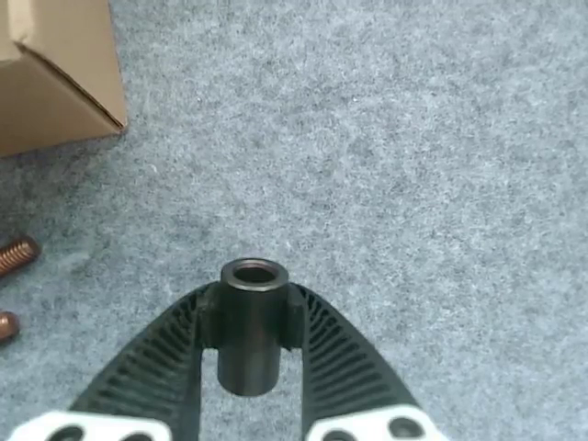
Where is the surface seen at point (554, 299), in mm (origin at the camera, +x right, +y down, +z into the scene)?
(95, 29, 156)

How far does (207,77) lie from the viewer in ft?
0.54

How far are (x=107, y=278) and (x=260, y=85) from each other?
94mm

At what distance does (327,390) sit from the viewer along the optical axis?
0.09 meters

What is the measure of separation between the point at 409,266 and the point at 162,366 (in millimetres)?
98

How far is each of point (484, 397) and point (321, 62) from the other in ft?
0.46

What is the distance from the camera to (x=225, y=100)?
0.16 m

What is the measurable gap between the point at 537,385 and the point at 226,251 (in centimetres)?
12.5

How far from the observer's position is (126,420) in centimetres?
7.4

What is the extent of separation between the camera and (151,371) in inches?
3.47

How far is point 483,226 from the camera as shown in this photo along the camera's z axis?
15.9 centimetres

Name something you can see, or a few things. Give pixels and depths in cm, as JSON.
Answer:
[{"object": "sleeve", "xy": [249, 349], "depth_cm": 11.3}]

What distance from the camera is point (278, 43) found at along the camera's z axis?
166mm

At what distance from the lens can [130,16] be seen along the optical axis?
0.546 ft

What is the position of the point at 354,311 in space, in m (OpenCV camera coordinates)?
(0.020, 0.034, 0.155)
